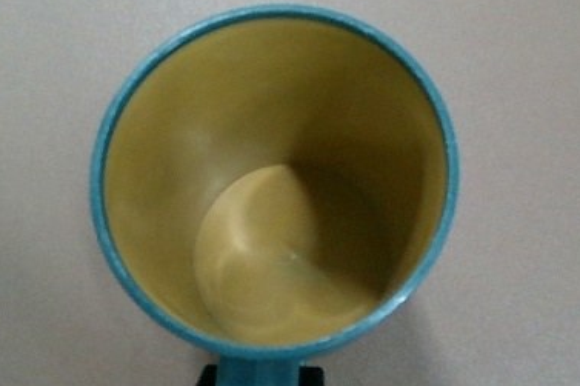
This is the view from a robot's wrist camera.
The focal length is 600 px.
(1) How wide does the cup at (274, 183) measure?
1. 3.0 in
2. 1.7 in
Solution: 1
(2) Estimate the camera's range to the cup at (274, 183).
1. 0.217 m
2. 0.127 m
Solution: 1
